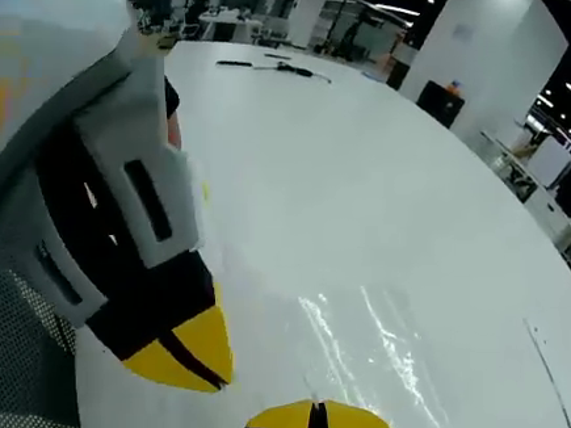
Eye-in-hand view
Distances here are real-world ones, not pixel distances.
The Euclidean distance from point (173, 360) to point (458, 365) measures 29.3 centimeters.
The distance of point (116, 235) from point (452, 285) is about 38.4 centimeters.
The depth of point (332, 33) is 497.3 centimeters.
Between point (116, 235) and point (458, 365), the one closer to the camera is point (116, 235).
Of the pair point (112, 370) and point (173, 360), the one farther out is point (112, 370).
